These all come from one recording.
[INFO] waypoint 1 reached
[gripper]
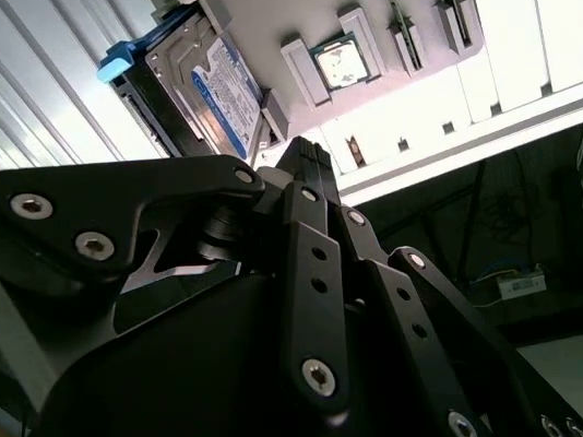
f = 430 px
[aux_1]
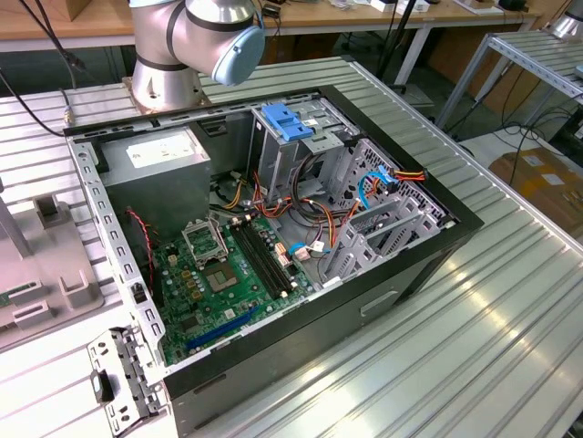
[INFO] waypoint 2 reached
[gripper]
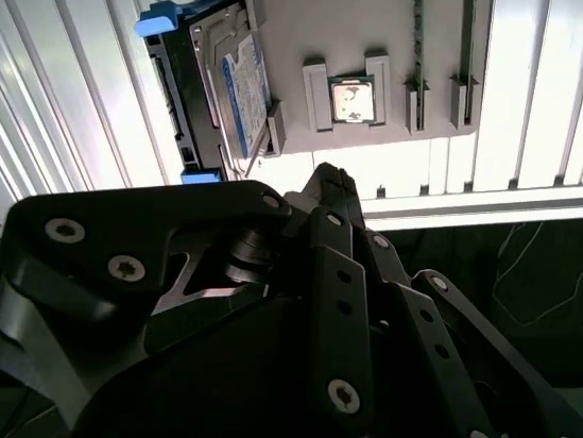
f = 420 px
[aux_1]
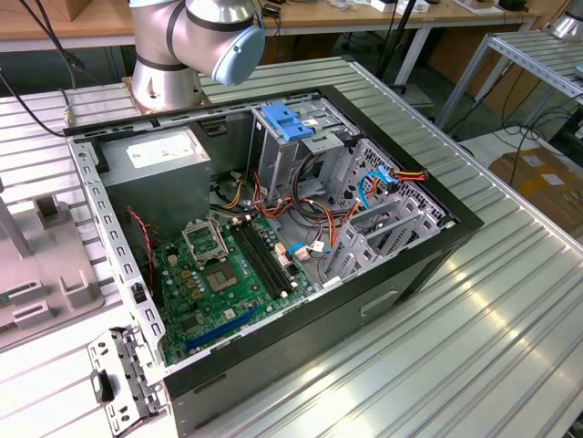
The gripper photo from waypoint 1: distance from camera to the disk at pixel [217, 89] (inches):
10.0
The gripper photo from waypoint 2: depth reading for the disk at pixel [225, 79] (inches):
8.8
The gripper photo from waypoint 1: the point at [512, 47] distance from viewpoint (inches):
13.0
